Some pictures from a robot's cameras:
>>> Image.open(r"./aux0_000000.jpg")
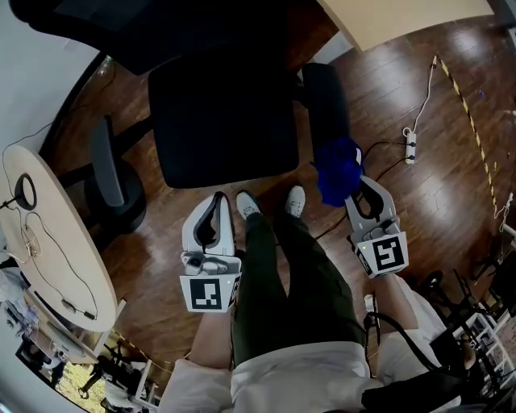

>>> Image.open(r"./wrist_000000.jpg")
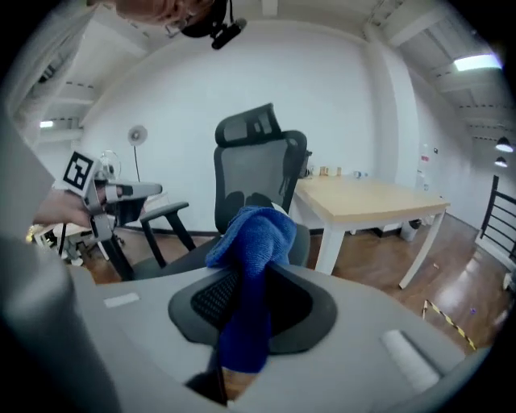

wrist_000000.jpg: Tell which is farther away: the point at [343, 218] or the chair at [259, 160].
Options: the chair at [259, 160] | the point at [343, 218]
the chair at [259, 160]
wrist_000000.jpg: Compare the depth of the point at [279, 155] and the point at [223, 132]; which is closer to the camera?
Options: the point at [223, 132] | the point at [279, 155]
the point at [279, 155]
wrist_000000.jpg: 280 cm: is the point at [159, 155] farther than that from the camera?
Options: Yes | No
No
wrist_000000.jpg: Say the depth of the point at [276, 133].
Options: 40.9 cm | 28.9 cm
40.9 cm
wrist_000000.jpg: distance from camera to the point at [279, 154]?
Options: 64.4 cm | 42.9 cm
42.9 cm
